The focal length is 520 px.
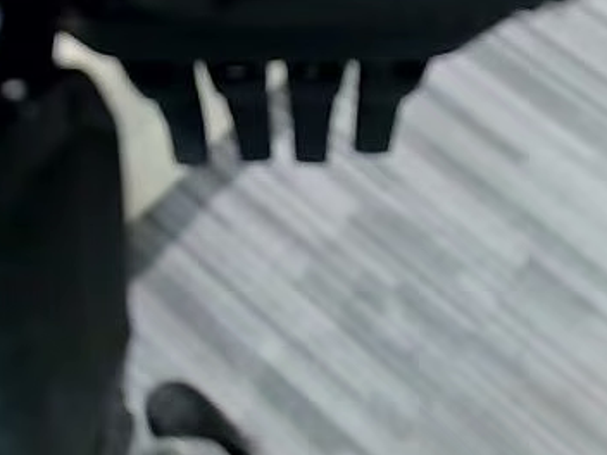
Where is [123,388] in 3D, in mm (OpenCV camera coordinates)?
(-52, 46, 157)

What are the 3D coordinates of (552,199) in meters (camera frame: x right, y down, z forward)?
(0.314, -0.037, 0.652)

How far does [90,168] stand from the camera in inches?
3.38

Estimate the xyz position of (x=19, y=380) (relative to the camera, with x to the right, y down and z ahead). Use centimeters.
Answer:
(-5.9, 3.1, 11.3)

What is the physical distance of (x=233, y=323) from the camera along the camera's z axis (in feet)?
2.065

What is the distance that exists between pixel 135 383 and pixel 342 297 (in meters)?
0.257

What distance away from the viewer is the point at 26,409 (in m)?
0.119

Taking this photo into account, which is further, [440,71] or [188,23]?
[440,71]

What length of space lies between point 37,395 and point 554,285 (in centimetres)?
63.1

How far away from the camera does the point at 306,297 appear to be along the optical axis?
636mm

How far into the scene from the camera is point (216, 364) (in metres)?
0.623

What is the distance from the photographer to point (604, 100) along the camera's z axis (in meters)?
0.674

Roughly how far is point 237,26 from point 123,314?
0.087 meters

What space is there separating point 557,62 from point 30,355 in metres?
0.739

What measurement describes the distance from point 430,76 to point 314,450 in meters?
0.479

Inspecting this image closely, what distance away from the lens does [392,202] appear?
0.650 m

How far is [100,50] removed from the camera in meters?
0.073

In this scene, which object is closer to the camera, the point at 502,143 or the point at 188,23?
the point at 188,23

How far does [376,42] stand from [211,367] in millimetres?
593

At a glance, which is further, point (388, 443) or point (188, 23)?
point (388, 443)

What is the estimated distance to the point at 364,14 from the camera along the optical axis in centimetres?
6.6
